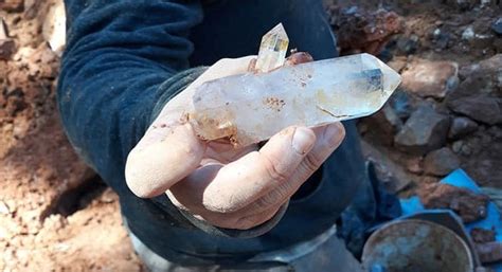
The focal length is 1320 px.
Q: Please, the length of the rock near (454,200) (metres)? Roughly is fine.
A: Roughly 0.13 m at its longest.
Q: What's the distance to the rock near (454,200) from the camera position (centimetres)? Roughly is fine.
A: Somewhere near 246 cm.
